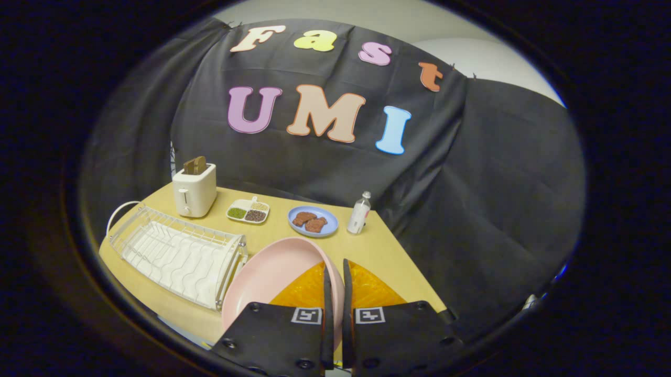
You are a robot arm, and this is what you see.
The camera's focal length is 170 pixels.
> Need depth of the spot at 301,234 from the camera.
591 mm
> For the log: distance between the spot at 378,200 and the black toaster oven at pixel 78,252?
There isn't a black toaster oven in this view.
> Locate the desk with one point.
388,251
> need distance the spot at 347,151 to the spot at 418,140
425 mm
